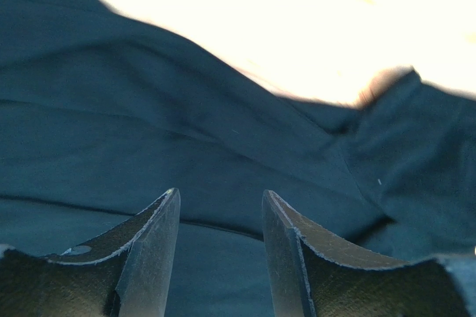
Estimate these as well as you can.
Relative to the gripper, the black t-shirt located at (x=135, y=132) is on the left.
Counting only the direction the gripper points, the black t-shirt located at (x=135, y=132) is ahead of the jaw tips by 3.8 inches.
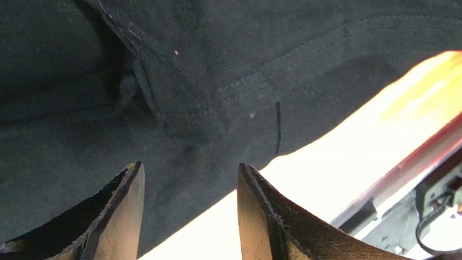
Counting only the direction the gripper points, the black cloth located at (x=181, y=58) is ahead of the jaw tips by 1.1 inches.
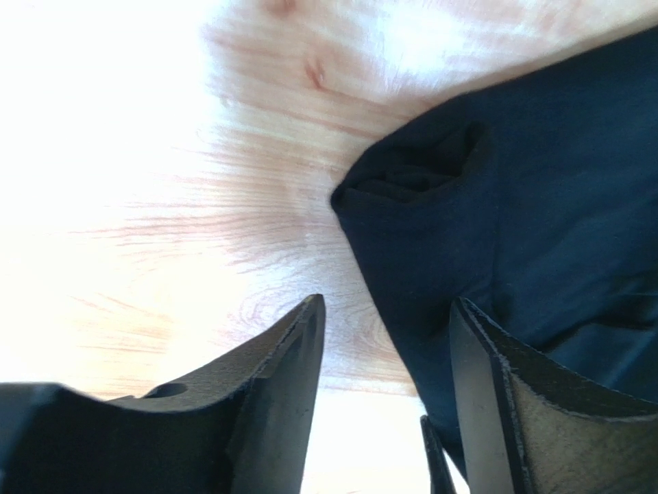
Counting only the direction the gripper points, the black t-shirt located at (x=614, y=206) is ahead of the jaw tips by 2.0 inches.
